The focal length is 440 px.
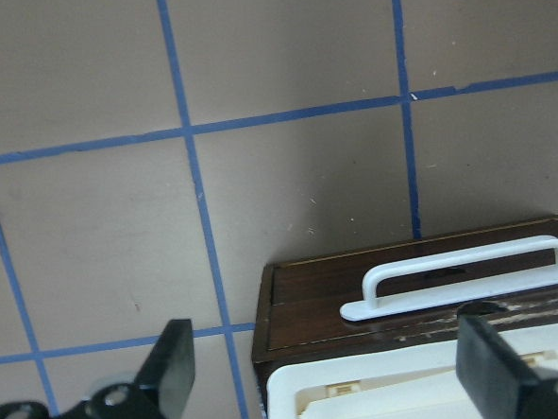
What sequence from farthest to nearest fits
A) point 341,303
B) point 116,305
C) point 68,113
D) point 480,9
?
point 116,305
point 68,113
point 480,9
point 341,303

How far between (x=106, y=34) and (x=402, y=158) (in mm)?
342

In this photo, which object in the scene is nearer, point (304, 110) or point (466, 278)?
point (466, 278)

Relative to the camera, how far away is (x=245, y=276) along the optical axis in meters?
0.520

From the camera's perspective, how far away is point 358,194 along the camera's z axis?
1.629ft

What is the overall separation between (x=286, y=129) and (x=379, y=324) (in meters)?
0.242

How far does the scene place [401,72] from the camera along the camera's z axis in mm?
469

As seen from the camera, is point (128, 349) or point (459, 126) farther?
point (128, 349)

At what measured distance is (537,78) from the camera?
466 millimetres

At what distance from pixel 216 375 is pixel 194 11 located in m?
0.418

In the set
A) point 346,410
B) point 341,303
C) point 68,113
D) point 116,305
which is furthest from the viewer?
point 116,305

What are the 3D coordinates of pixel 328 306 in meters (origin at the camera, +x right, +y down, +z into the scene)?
(0.042, 0.084, 0.378)

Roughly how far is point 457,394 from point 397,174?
28.2 cm

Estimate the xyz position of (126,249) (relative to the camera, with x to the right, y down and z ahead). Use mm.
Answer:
(-177, 46, 517)

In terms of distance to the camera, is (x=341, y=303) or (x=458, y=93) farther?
(x=458, y=93)

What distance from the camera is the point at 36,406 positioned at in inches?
3.82

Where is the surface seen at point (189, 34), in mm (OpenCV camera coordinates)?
(-94, -183, 467)

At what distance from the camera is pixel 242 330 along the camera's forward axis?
535 millimetres

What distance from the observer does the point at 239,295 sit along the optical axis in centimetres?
52.5

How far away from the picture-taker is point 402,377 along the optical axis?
27.9 cm

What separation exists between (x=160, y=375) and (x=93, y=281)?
45.9cm

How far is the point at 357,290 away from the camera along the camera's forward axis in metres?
0.399

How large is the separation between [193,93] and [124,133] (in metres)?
0.089
